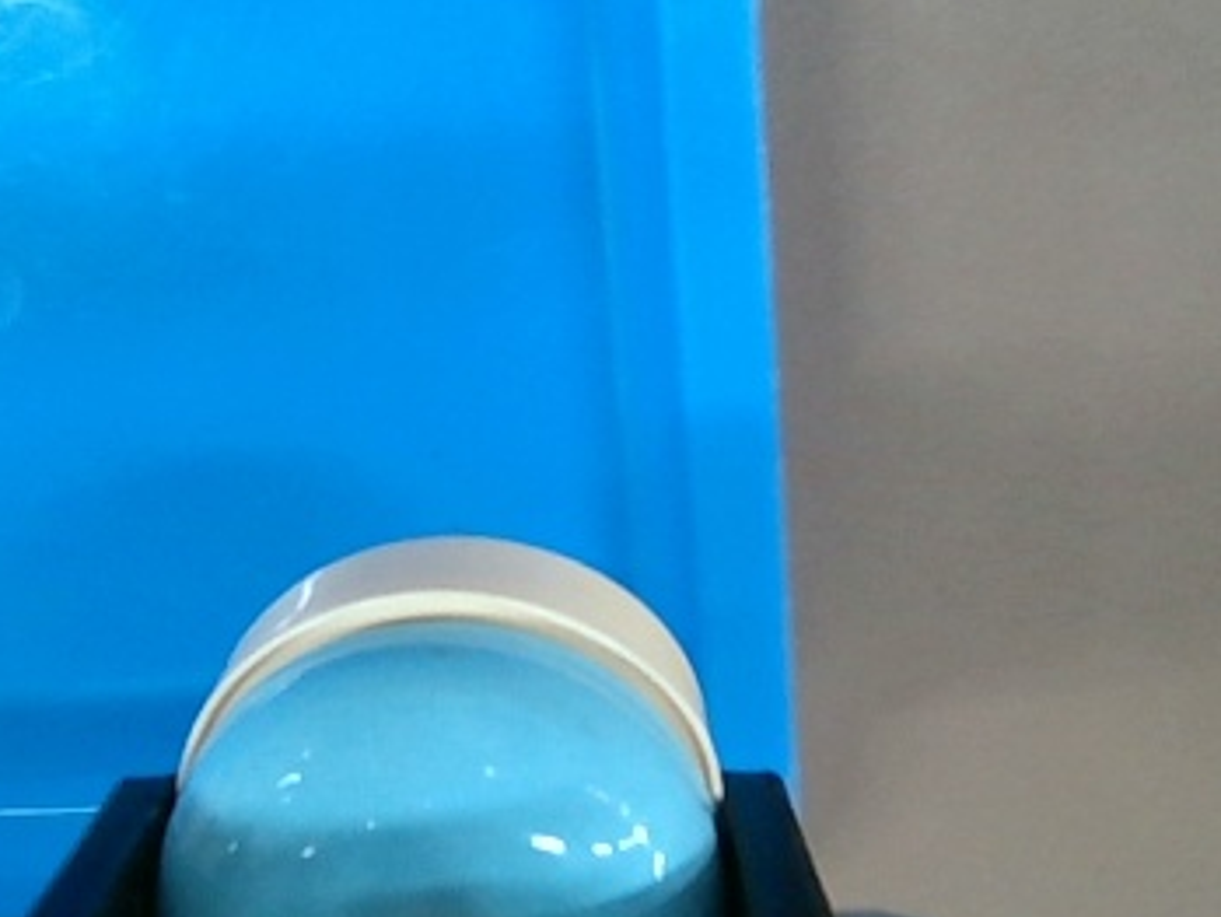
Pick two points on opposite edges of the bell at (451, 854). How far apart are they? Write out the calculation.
True size ≈ 5.3 cm
Endpoints: (166, 854), (718, 854)
Apparent size = 718 - 166 = 552 px
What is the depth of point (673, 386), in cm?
21.1
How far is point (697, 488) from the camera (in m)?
0.211
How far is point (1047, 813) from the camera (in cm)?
25.9
